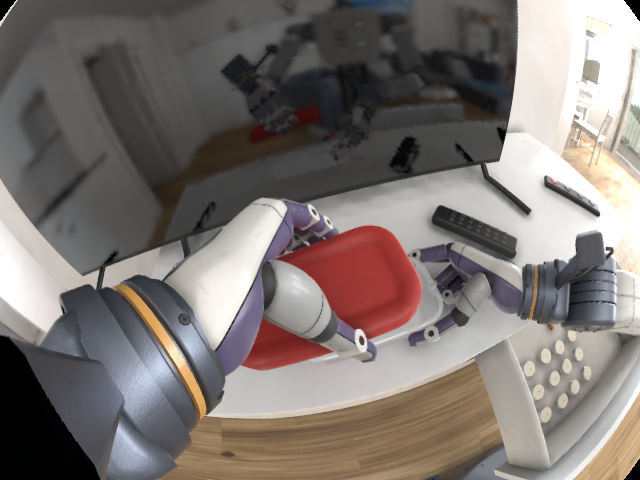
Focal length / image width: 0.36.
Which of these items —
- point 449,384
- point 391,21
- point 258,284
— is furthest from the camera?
point 449,384

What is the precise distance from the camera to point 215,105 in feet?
0.823

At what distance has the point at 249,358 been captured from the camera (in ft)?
0.528

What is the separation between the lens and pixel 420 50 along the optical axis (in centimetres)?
23.0

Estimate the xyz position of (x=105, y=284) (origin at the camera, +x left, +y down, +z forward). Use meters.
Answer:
(1.003, 0.208, 0.751)

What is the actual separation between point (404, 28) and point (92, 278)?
1.353m

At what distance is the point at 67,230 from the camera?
0.302 meters

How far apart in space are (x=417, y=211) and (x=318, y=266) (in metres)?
0.266

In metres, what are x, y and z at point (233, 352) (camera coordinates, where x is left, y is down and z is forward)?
(0.030, 0.039, 0.072)

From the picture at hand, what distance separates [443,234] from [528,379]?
412mm

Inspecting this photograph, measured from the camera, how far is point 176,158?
0.289m

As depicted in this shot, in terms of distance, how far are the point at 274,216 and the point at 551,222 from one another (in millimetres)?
525

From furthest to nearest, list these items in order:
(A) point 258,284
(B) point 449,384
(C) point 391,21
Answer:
(B) point 449,384 → (C) point 391,21 → (A) point 258,284

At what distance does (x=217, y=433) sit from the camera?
75.0 cm

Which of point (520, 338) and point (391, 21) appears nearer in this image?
point (391, 21)

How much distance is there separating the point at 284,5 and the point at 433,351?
450 millimetres

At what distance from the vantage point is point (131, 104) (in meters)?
0.208

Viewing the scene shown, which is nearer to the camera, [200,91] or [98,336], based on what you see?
[98,336]

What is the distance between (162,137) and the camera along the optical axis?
0.259 m

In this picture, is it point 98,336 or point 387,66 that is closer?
point 98,336

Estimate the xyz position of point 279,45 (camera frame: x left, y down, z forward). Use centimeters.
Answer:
(4.9, -23.6, 21.2)

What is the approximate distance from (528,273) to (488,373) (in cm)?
32.0

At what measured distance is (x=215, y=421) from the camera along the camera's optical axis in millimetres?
792
